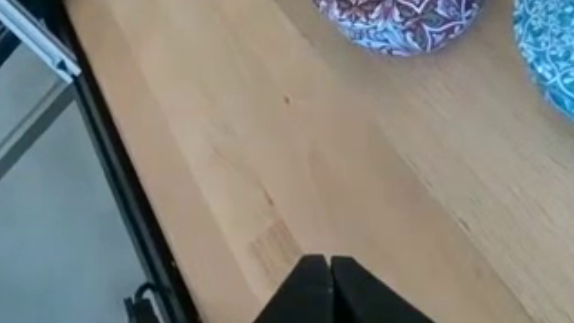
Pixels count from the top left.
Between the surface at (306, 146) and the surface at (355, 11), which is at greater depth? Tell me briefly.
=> The surface at (306, 146), I'd say.
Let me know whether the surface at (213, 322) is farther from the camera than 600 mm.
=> no
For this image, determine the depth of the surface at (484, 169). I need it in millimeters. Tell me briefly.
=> Looks like 200 mm.
